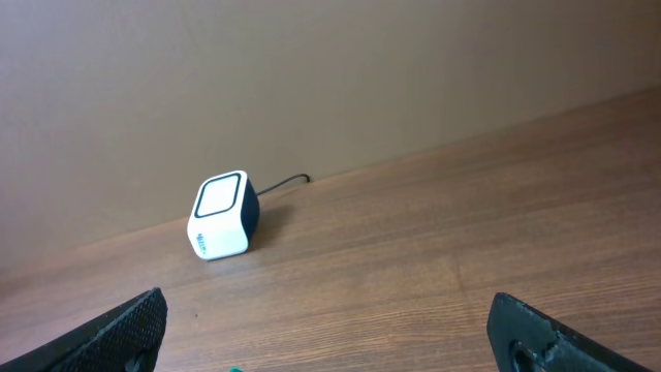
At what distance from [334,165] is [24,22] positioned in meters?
0.564

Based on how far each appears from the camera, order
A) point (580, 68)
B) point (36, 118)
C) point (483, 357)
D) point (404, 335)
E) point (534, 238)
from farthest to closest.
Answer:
1. point (36, 118)
2. point (580, 68)
3. point (534, 238)
4. point (404, 335)
5. point (483, 357)

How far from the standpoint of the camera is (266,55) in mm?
550

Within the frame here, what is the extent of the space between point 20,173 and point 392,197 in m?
0.746

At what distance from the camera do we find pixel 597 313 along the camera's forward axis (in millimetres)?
254

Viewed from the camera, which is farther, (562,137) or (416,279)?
(562,137)

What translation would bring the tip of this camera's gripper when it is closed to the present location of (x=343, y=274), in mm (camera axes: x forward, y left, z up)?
(293, -19, -69)

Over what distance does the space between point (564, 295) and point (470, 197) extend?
0.591 ft

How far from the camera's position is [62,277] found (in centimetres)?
63.9

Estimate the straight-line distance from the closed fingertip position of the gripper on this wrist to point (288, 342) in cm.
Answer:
26.1

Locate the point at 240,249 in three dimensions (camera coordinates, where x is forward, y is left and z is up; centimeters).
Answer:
(49.6, 12.9, -9.6)

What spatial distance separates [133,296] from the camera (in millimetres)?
494

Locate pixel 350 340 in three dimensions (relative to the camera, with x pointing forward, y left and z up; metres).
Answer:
(0.304, -0.021, -0.142)

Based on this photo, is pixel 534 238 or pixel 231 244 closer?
pixel 534 238

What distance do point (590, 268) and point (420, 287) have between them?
146 mm

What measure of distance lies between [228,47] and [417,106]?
1.091 ft

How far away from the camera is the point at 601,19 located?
19.86 inches

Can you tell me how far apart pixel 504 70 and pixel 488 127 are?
0.319 feet

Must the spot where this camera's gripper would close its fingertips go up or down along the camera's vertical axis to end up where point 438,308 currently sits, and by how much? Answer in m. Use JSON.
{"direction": "down", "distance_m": 0.078}

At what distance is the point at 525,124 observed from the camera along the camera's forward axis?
0.580 metres

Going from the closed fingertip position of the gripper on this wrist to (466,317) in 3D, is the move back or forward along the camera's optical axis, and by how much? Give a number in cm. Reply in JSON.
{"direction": "forward", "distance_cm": 19.2}

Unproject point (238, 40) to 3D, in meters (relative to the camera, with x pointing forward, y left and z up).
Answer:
(0.542, 0.145, 0.234)

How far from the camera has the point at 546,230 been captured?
1.135ft

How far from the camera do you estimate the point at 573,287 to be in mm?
279

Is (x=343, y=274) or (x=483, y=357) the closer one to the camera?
(x=483, y=357)

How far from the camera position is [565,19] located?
507 millimetres

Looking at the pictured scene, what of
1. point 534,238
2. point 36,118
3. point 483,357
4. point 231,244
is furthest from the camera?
point 36,118
